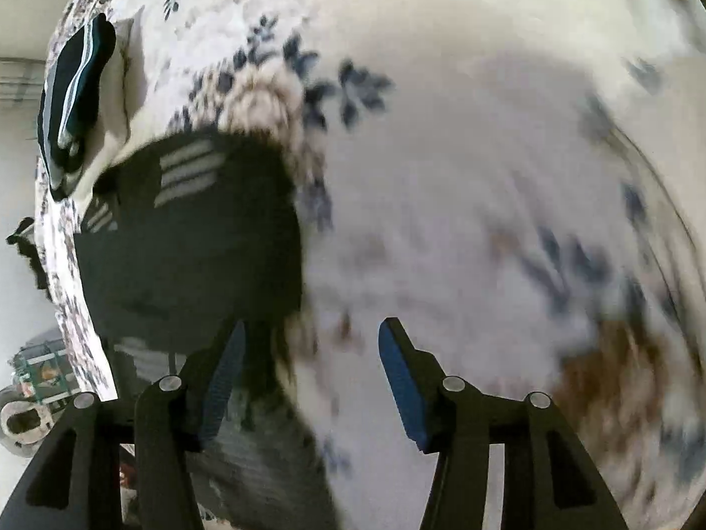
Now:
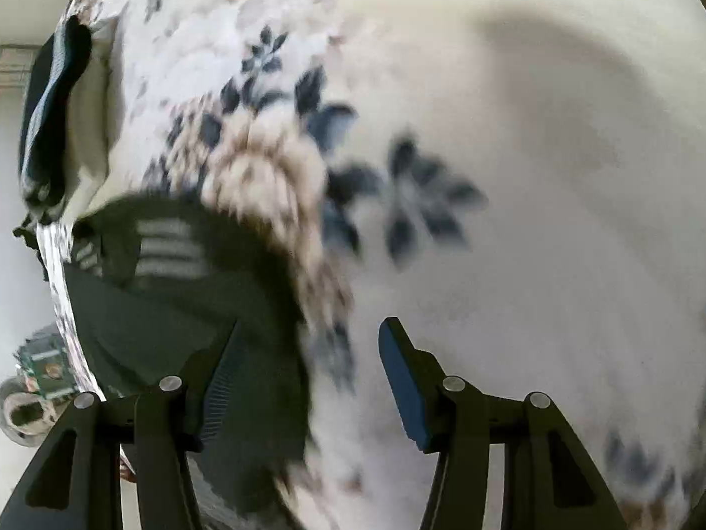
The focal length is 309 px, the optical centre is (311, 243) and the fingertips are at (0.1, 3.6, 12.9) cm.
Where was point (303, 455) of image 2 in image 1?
[299, 314]
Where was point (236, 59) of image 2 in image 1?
[243, 37]
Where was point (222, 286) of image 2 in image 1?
[234, 180]
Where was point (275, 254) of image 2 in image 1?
[273, 148]
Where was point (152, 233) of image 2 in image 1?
[174, 164]
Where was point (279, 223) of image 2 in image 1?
[274, 128]
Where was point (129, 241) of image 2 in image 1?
[143, 186]
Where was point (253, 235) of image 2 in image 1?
[257, 141]
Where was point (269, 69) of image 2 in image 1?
[266, 39]
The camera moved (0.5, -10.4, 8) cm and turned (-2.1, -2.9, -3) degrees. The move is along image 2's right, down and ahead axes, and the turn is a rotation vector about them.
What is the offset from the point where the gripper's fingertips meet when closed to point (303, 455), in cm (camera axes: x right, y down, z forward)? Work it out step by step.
In image 1: (299, 314)
Lens distortion: too large to triangulate
Depth by eye ≈ 19.6 cm
Right of the camera ≈ -0.6 cm
Down from the camera ≈ 16.3 cm
From the fingertips = (right, down, depth) − fingertips = (-0.6, 16.3, 19.6) − (0.1, 3.6, 12.9) = (-0.7, 12.7, 6.7) cm
Between the fingers? no
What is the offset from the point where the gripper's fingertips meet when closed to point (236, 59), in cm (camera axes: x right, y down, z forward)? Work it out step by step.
In image 1: (243, 37)
Lens distortion: too large to triangulate
Depth by eye ≈ 17.8 cm
Right of the camera ≈ -5.1 cm
Down from the camera ≈ -12.5 cm
From the fingertips = (right, down, depth) − fingertips = (-5.1, -12.5, 17.8) − (0.1, 3.6, 12.9) = (-5.2, -16.1, 4.9) cm
Between the fingers? no
